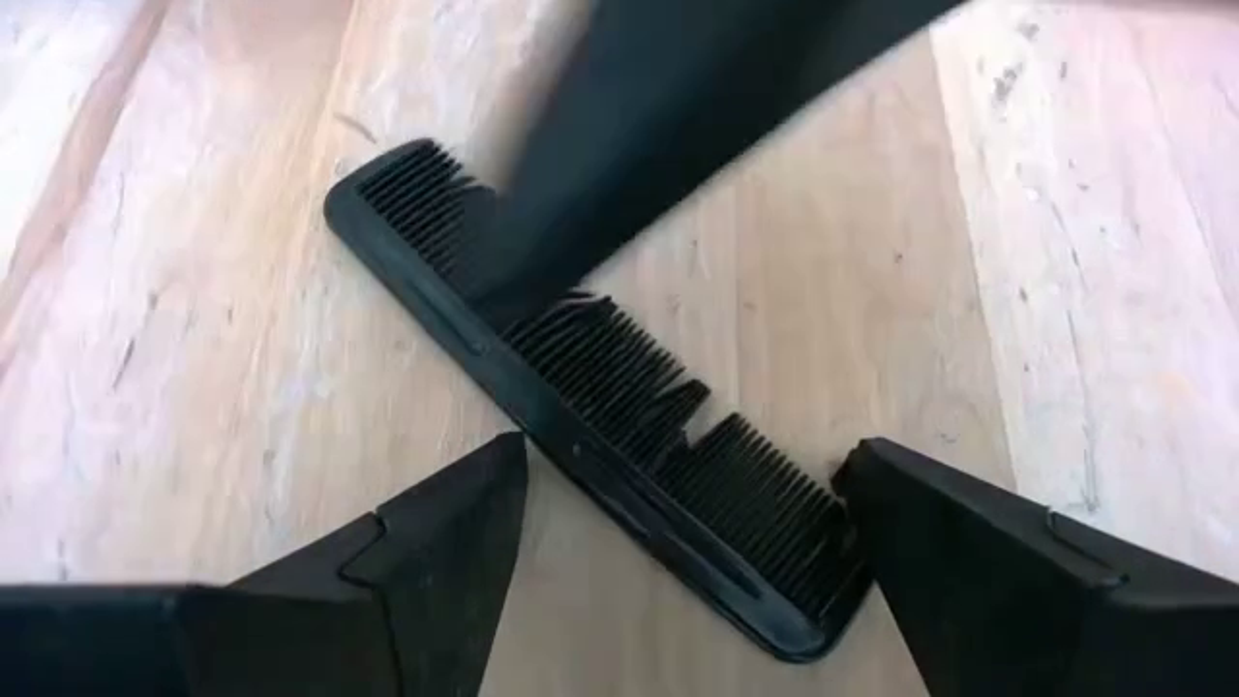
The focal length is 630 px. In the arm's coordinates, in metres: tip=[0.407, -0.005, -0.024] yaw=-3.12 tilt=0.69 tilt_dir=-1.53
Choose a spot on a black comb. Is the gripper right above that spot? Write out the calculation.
Black comb: pixel (579, 388)
Where the gripper would land: (683, 457)
Gap right in the picture: about -0.019 m
Gap up in the picture: about 0.011 m
Picture right, in the arm's axes = (cos(yaw), sin(yaw)) = (cos(-3.12), sin(-3.12)) = (-1.000, -0.022)
Picture up, in the arm's axes = (-sin(yaw), cos(yaw)) = (0.022, -1.000)
Move = gap right * picture right + gap up * picture up = -0.019 * (-1.000, -0.022) + 0.011 * (0.022, -1.000) = (0.019, -0.011) m
New position = tip + move = (0.407, -0.005) + (0.019, -0.011) = (0.426, -0.016) m
Distance to move = sqrt(0.019^2 + (-0.011)^2) = 0.022 m
Lined up (within 0.02 m)? 0.022 >= 0.02, so no
